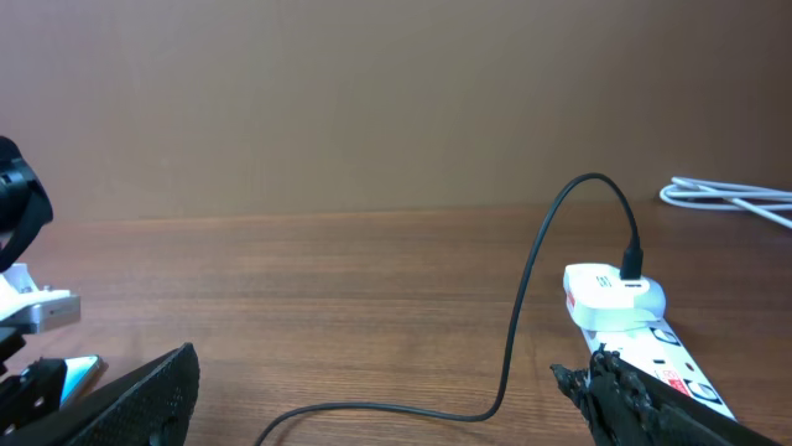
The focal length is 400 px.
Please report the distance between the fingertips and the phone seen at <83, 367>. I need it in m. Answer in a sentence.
The phone seen at <83, 367> is located 0.384m from the end effector's fingertips.

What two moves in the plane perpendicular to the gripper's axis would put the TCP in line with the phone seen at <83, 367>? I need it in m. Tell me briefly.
The gripper should go 0.273m left and 0.190m down.

